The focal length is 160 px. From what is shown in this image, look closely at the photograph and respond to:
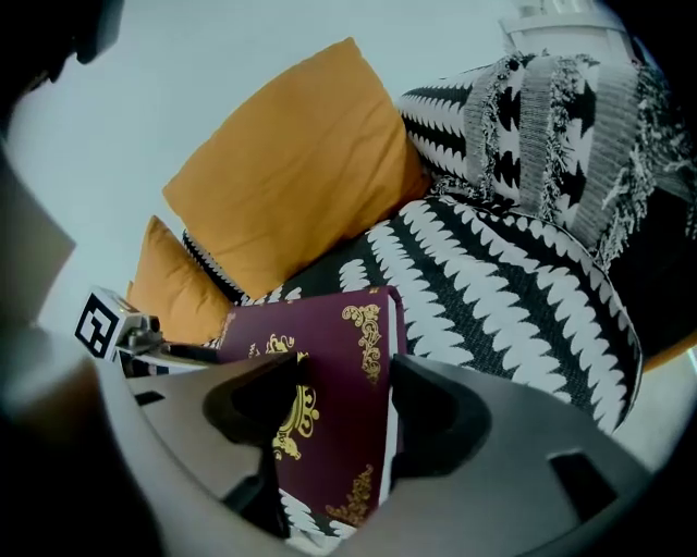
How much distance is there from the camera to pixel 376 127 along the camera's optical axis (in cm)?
21.0

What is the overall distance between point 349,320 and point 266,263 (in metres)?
0.282

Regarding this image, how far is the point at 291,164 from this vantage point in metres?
0.226

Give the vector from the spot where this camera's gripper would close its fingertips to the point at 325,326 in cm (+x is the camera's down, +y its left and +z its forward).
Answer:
(-1.7, 0.7, 0.1)

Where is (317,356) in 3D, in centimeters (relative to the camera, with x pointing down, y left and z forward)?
(5.5, 1.9, 10.3)

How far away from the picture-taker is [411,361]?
8.0cm

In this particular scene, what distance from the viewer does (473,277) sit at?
134 mm

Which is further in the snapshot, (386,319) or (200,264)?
(200,264)

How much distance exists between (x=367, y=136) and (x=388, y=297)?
0.857ft

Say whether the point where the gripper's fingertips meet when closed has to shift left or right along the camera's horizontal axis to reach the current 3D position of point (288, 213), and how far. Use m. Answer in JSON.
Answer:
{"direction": "left", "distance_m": 0.094}

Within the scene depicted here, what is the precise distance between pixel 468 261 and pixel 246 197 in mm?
337

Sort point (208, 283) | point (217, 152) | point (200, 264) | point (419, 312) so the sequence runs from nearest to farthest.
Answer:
point (419, 312), point (217, 152), point (208, 283), point (200, 264)

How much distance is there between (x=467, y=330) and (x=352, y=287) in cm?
15.1

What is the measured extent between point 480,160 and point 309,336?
0.852 ft

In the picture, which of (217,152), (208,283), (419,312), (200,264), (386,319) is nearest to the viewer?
(386,319)

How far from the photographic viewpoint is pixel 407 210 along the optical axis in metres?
0.235

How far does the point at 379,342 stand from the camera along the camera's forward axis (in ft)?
0.304

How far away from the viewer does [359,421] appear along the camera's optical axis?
78 millimetres

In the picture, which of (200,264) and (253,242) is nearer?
(253,242)

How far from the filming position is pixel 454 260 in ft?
0.517

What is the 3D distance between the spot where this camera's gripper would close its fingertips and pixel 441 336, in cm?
9.3

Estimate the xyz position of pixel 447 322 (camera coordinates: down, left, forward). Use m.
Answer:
(0.044, -0.091, 0.130)

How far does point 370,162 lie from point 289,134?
5.45 inches

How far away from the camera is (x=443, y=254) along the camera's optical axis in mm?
172

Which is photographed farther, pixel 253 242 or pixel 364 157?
pixel 253 242

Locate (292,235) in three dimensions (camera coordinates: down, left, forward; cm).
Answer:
(-7.1, 9.9, 29.1)

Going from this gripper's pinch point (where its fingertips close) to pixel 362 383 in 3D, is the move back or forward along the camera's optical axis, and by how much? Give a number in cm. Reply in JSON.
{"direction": "back", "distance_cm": 2.0}
